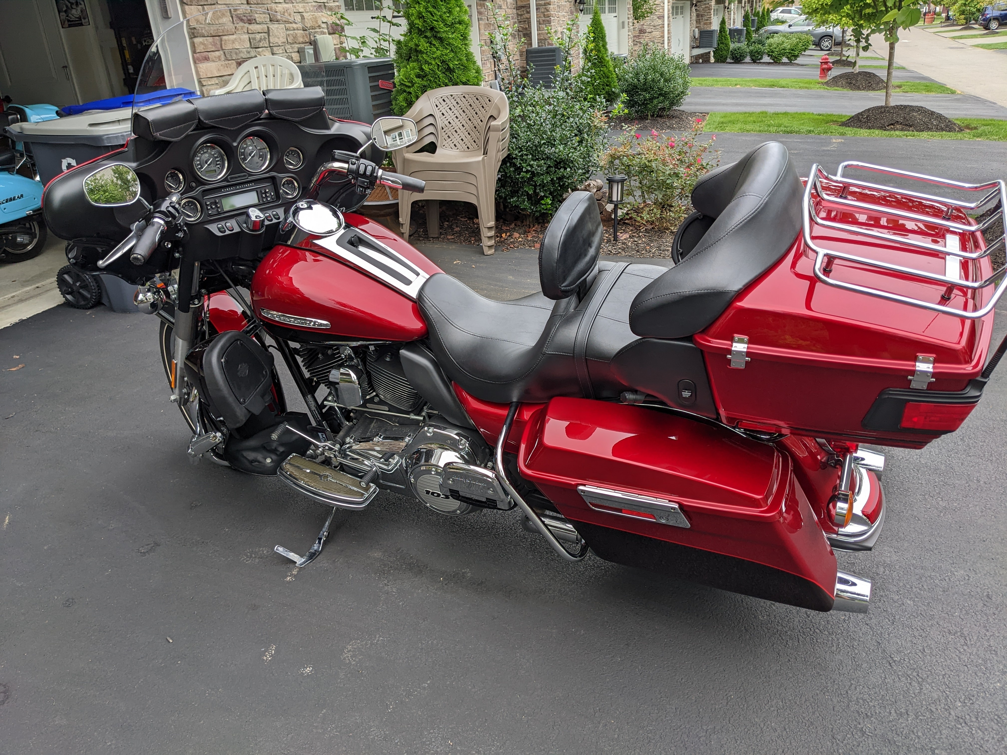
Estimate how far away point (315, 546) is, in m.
2.33
